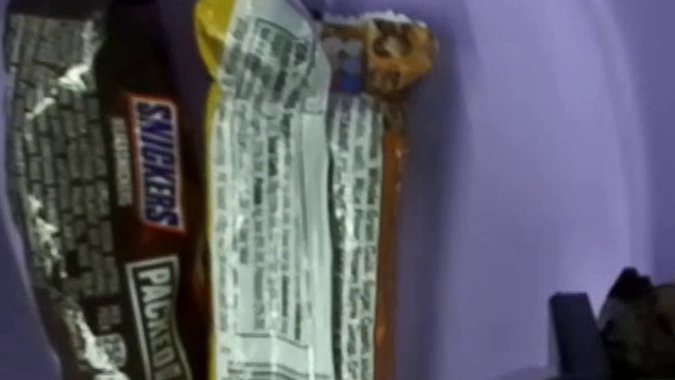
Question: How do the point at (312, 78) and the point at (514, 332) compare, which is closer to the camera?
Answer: The point at (312, 78) is nearer the lens.

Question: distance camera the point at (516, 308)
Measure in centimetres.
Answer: Its depth is about 21.4 cm.

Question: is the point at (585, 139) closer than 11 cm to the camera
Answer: Nope.

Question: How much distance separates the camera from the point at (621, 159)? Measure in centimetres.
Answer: The point at (621, 159) sits about 20.0 cm away.

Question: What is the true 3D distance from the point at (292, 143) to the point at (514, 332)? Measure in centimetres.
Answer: approx 7.7 cm

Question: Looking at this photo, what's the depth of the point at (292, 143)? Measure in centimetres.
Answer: About 18.0 cm from the camera.

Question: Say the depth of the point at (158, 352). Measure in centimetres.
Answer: Roughly 20.4 cm from the viewpoint.

